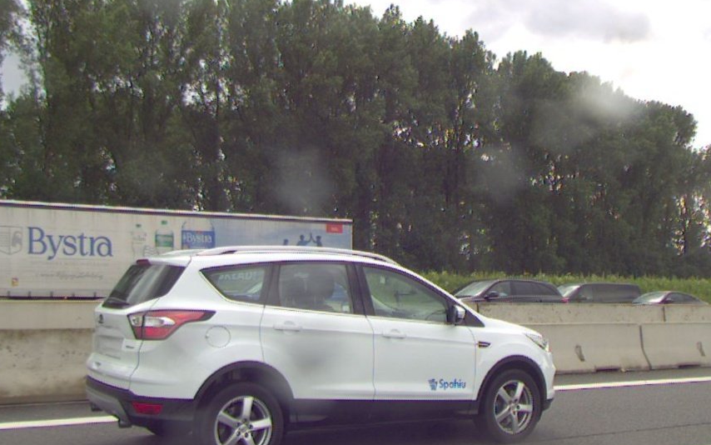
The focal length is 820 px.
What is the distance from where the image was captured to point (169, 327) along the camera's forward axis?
5.89 m

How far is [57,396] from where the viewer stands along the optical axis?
5.45 metres

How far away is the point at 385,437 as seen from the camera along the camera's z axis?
733cm

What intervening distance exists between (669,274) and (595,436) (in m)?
72.2

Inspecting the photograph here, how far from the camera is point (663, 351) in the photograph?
1452cm

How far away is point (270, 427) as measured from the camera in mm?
6187

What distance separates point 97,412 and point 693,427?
5.72 meters

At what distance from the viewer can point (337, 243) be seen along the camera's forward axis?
104 feet

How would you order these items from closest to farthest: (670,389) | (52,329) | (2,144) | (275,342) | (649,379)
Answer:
(52,329) < (275,342) < (670,389) < (649,379) < (2,144)

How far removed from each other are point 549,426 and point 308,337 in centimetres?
310

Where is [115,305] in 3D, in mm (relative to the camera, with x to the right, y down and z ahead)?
(-1680, 558, 5683)

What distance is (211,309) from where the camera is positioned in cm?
611

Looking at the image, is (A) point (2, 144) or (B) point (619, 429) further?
(A) point (2, 144)

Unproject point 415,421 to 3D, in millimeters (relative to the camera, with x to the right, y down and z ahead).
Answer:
(606, 1960, 8299)

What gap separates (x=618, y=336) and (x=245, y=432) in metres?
9.63

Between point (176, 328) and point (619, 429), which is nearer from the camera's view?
point (176, 328)

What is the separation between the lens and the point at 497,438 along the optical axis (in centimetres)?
750

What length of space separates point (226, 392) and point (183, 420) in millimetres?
386

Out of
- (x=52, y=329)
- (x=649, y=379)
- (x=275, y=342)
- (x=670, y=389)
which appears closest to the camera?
(x=52, y=329)

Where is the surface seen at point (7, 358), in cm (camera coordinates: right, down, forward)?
(-228, 86, 529)

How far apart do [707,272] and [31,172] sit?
65489 mm

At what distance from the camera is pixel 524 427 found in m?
8.15

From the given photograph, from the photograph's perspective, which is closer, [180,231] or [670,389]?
[670,389]
